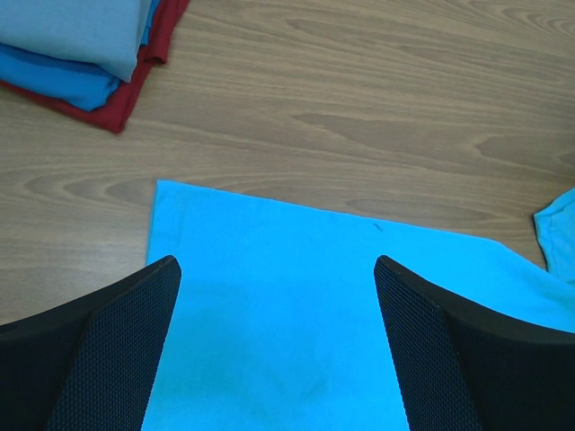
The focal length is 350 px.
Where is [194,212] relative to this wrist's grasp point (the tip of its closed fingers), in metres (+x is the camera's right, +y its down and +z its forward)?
(-0.066, -0.024, 0.116)

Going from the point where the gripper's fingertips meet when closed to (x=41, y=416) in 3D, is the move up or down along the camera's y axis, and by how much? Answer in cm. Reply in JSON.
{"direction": "down", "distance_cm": 2.1}

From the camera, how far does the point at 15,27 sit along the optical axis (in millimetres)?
209

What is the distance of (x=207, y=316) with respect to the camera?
0.253 meters

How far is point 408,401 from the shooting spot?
0.109 meters

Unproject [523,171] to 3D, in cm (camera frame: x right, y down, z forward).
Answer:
(24.0, -4.9, 35.8)

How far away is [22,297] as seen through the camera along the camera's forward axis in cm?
22.7

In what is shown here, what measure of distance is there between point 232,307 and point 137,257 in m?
0.077

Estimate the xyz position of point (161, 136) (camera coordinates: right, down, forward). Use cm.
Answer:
(-9.9, -6.4, 27.0)

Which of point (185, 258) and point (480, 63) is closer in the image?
point (185, 258)

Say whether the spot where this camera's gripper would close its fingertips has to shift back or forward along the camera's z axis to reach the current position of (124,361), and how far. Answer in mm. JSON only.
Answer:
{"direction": "back", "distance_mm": 48}

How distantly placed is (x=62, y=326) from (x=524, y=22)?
52.0 centimetres

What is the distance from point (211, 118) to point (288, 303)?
0.159 metres

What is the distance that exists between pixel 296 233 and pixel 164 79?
6.38 inches

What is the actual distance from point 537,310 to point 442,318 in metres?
0.318

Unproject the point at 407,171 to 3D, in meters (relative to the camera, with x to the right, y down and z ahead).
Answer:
(0.108, -0.044, 0.322)

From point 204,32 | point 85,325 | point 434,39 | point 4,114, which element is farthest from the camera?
point 434,39

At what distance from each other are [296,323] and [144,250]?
126 mm

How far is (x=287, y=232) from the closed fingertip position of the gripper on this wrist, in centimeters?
13.3

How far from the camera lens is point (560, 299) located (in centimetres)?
33.4

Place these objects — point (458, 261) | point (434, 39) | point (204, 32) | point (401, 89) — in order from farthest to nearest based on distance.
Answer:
point (434, 39)
point (401, 89)
point (458, 261)
point (204, 32)

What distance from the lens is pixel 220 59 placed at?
0.295 m

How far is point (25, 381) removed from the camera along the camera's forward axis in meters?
0.064

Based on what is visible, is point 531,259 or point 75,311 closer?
point 75,311

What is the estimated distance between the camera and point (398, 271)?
122mm

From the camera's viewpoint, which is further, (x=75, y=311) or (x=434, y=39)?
(x=434, y=39)

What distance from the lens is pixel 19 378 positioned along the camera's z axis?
0.063m
